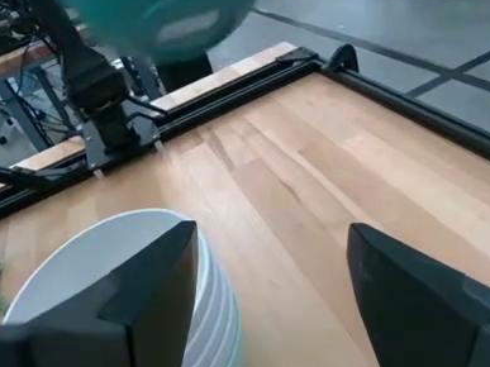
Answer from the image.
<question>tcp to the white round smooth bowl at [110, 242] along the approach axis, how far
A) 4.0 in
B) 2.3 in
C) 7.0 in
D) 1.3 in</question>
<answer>C)</answer>
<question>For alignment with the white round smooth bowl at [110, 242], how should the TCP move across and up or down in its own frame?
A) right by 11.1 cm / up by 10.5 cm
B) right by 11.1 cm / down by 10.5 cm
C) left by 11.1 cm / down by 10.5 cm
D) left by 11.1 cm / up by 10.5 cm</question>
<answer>C)</answer>
